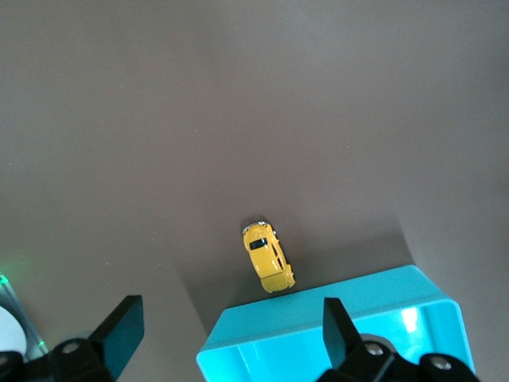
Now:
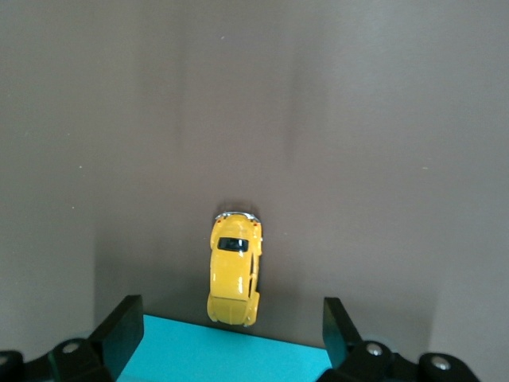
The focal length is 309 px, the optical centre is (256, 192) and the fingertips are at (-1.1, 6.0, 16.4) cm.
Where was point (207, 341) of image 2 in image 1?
[272, 306]
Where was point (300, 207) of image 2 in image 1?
[287, 203]
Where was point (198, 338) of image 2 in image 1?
[266, 307]
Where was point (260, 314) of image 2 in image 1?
[296, 276]
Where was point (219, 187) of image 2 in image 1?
[235, 214]
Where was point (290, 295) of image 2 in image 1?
[308, 257]
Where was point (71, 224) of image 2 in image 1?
[162, 273]
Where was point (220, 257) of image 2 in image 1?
[255, 254]
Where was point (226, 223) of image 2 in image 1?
[249, 233]
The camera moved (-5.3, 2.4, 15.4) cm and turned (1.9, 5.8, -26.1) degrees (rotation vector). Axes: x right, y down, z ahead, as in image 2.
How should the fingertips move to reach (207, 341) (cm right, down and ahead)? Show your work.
Same point in image 1: (272, 306)
Lens distortion: small
With the camera's turn undone = (272, 306) rotated by (-1.9, -5.8, 26.1) degrees = (187, 307)
Disparity in y = 307 - 341 = -34 px
Pixels from centre = 307 - 192 = 115 px
Depth = (focal length * move down - pixels from centre * move ahead) / disparity = (309 * 2.4 - 115 * 15.4) / (-34) = (741.6 - 1771) / (-34) = -1029.4 / (-34) = 30.3 cm
Right of the camera = (x - centre x) * depth / focal length = (207 - 256) * 30.3 / 309 = -4.8 cm
Down from the camera = (y - centre y) * depth / focal length = (341 - 192) * 30.3 / 309 = 14.6 cm
From the fingertips = (right, down, depth) - fingertips = (-4.8, 14.6, 30.3) - (-1.1, 6.0, 16.4) = (-3.7, 8.6, 13.9) cm
Is that point where the fingertips would close? no
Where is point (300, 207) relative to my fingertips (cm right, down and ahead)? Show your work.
Same point in image 1: (287, 203)
Lens distortion: small
With the camera's turn undone = (287, 203) rotated by (-1.9, -5.8, 26.1) degrees = (246, 218)
Disparity in x = 246 - 300 = -54 px
Pixels from centre = 246 - 256 = -10 px
Depth = (focal length * move right - pixels from centre * move ahead) / disparity = (309 * (-5.3) - (-10) * 15.4) / (-54) = (-1637.7 - (-154)) / (-54) = -1483.7 / (-54) = 27.5 cm
Right of the camera = (x - centre x) * depth / focal length = (300 - 256) * 27.5 / 309 = 3.9 cm
Down from the camera = (y - centre y) * depth / focal length = (207 - 192) * 27.5 / 309 = 1.3 cm
From the fingertips = (right, down, depth) - fingertips = (3.9, 1.3, 27.5) - (-1.1, 6.0, 16.4) = (5.0, -4.7, 11.1) cm
Is that point where the fingertips would close? no
